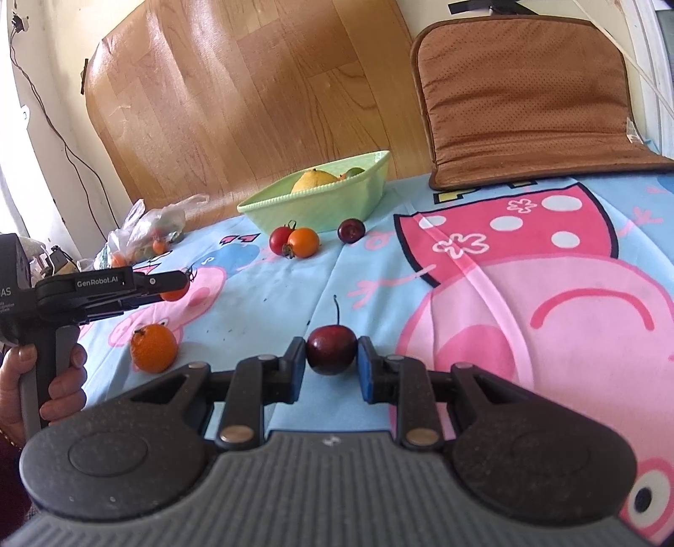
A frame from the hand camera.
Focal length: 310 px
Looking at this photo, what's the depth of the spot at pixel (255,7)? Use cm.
Close to 37.6 centimetres.
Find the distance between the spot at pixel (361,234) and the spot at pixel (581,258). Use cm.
That's roughly 19.2 centimetres.
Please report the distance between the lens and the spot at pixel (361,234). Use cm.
Estimated at 29.1 centimetres.
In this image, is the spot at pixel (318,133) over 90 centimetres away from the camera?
No
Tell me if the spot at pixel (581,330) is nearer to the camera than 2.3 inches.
No
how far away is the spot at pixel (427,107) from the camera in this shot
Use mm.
417 millimetres from the camera.
